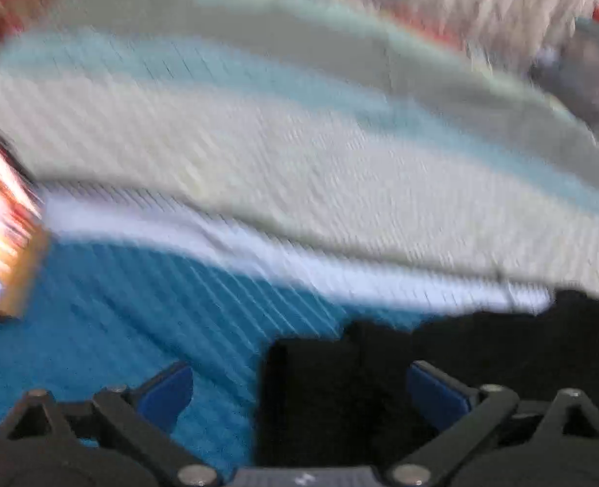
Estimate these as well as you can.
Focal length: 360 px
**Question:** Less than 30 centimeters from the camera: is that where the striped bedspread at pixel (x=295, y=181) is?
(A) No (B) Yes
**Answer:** A

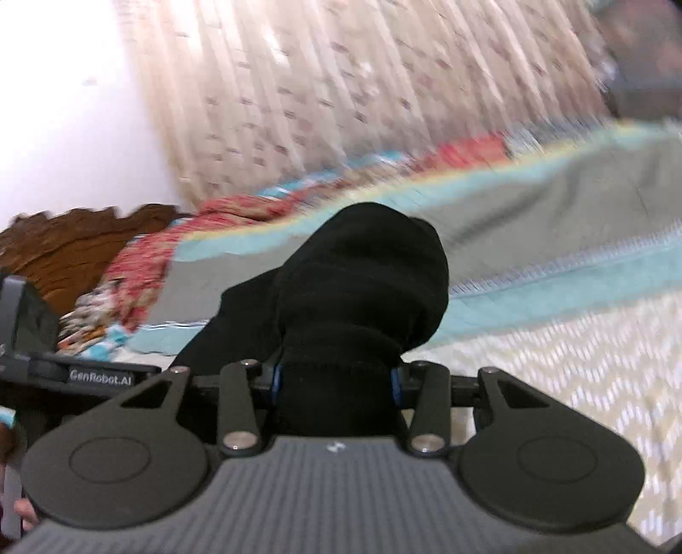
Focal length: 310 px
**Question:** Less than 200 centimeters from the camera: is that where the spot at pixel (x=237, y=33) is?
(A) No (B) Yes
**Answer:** B

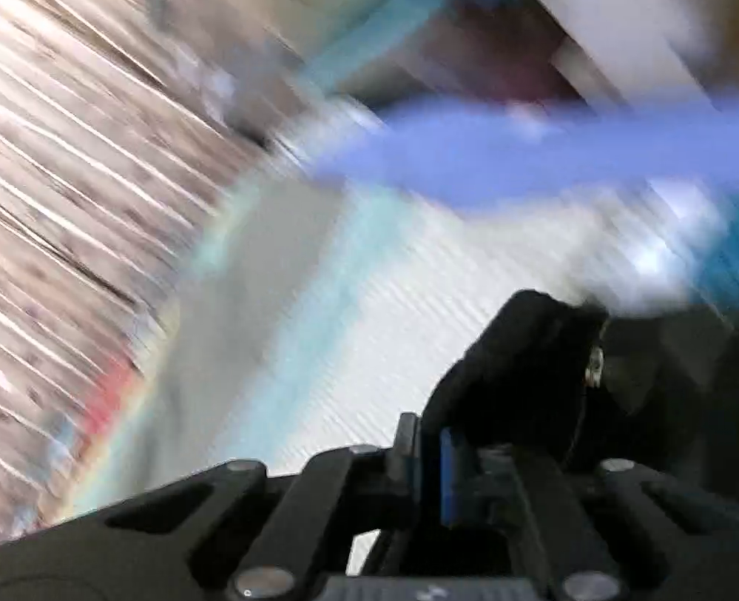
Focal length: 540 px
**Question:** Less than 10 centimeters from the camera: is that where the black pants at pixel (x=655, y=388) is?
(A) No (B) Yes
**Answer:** A

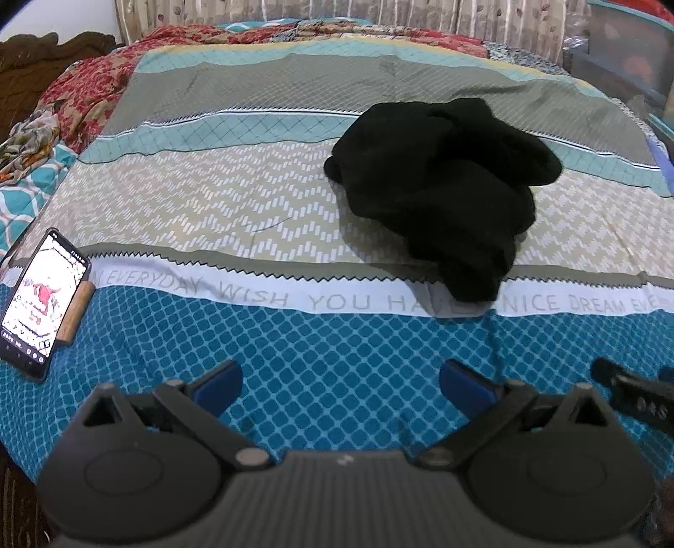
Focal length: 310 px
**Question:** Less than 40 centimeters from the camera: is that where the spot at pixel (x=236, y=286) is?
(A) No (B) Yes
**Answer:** B

